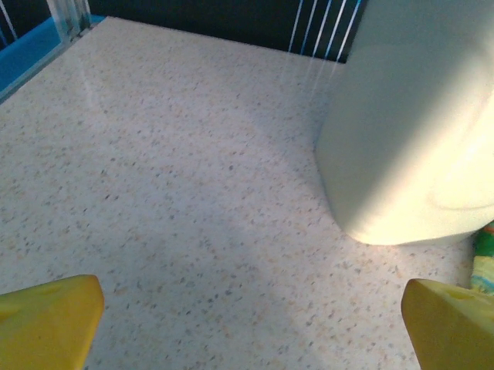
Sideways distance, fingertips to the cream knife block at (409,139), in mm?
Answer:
Close to 84 millimetres to the right.
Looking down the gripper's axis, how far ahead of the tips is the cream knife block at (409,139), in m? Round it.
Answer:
Approximately 0.09 metres.
